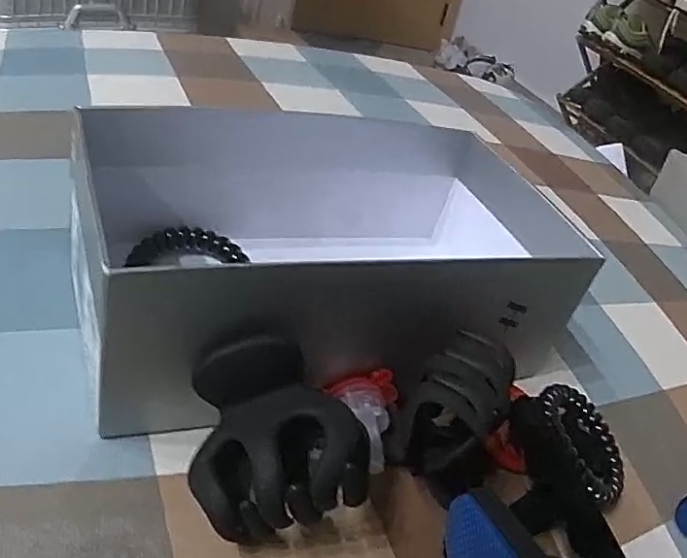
Question: Could you estimate how much farther the spot at pixel (429, 17) is from the camera than the spot at pixel (406, 154) (millimeters)? No need to be exact. Tell me briefly.
Answer: Around 2042 mm deeper.

Question: Could you estimate how much farther the spot at pixel (36, 9) is from the camera than the spot at pixel (471, 173) (millimeters)? No need to be exact. Tell me briefly.
Answer: Around 822 mm deeper.

Question: Could you estimate how much farther the spot at pixel (56, 105) is from the camera than the spot at pixel (314, 550) (millimeters)? No need to be exact. Tell me briefly.
Answer: Around 166 mm deeper.

Question: How far off is the spot at pixel (482, 0) from whoever took this picture (millimeters)? No need to be exact. Tell me briefly.
Answer: Maybe 2207 mm.

Question: If I drew a straight line from the spot at pixel (56, 105) to the spot at pixel (471, 173), how long would it be (millimeters)? No need to be exact. Tell me briefly.
Answer: About 244 mm.

